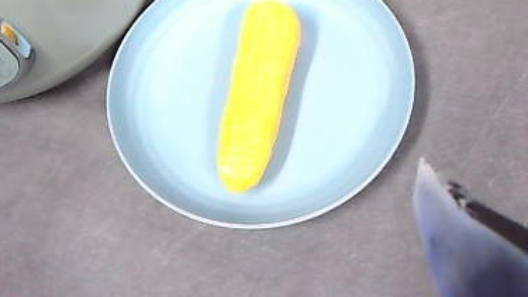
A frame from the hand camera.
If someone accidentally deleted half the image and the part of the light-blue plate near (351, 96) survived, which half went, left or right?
left
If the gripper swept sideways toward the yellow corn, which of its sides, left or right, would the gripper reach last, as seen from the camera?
right
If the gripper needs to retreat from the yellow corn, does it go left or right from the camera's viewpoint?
left
